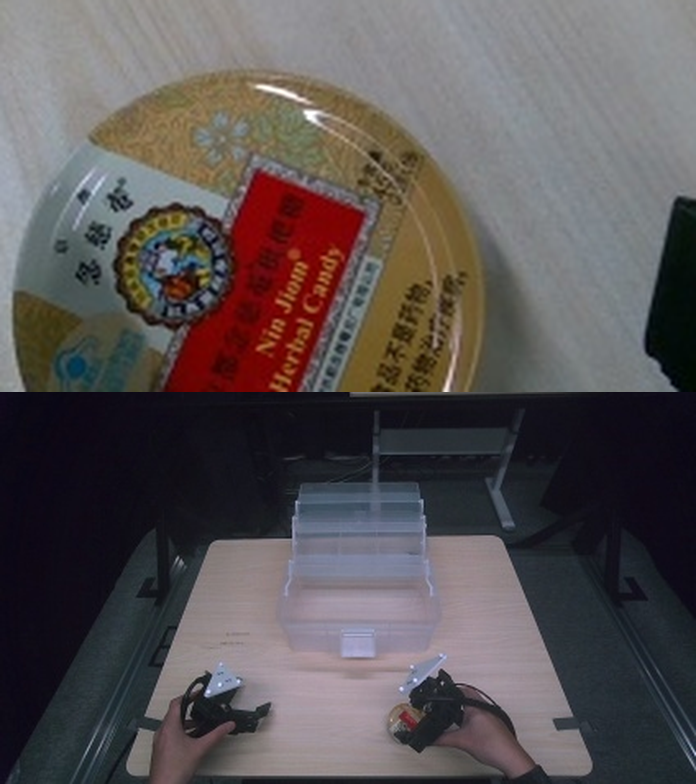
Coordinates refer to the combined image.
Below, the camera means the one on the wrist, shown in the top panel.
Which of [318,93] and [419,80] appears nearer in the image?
[318,93]

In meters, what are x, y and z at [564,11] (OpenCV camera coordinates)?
(0.041, -0.036, 0.137)

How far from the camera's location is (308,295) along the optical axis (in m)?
0.10

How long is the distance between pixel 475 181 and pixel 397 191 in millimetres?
30

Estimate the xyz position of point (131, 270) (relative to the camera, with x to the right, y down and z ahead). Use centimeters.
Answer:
(-3.2, 1.1, 10.0)

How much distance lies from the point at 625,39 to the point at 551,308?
0.05m

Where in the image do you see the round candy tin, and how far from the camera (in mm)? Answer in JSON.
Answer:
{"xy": [251, 305], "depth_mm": 101}

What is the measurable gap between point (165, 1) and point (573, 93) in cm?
8.0

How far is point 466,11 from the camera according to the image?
13.5 cm

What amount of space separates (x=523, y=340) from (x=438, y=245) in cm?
3.3

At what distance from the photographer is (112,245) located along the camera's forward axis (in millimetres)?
100

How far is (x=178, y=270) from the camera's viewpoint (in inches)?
3.95

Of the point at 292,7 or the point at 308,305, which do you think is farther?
the point at 292,7

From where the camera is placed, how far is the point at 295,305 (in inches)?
3.99

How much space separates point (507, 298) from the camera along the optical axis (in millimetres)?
128

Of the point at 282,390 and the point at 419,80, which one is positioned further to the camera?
the point at 419,80

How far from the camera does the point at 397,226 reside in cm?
10.5

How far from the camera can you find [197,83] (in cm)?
10.5
